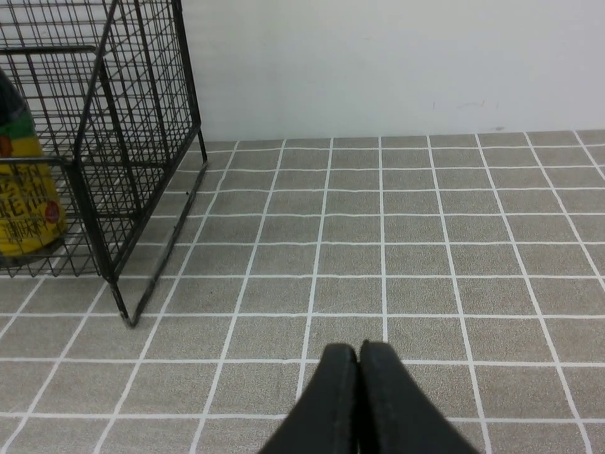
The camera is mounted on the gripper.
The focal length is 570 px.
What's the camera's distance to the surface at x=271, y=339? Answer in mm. It's about 352 millimetres away.
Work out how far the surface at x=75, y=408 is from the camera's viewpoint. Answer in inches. 12.6 inches or so.
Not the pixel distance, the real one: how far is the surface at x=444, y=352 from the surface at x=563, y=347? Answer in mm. Roughly 69 millimetres in a straight line.
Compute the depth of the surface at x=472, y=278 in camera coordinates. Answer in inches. Roughly 15.3 inches from the viewpoint.
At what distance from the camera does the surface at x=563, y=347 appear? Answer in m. 0.327 metres from the camera.
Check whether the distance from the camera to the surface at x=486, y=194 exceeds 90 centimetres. no
